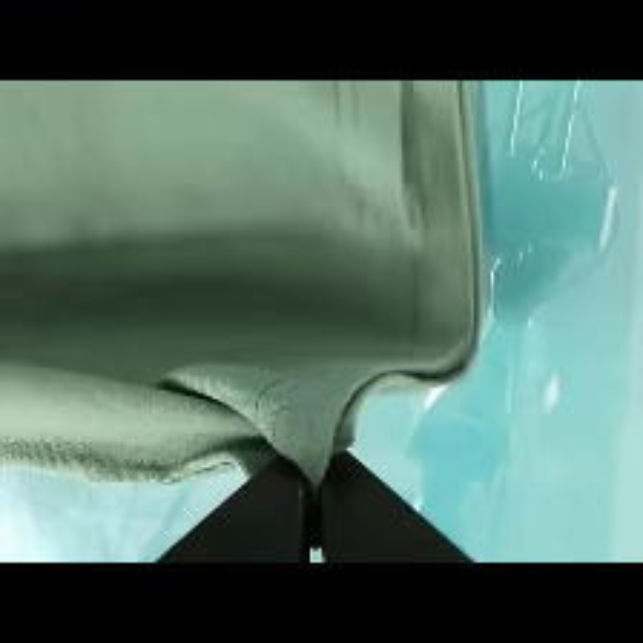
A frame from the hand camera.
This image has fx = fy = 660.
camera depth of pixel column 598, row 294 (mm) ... 273
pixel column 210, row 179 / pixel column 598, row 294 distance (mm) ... 167
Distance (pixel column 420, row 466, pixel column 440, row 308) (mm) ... 88
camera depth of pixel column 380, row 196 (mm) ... 271
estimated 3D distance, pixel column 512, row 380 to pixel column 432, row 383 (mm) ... 35
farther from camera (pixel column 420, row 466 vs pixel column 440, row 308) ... pixel column 420, row 466
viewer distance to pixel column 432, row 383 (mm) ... 306
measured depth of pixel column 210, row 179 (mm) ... 274
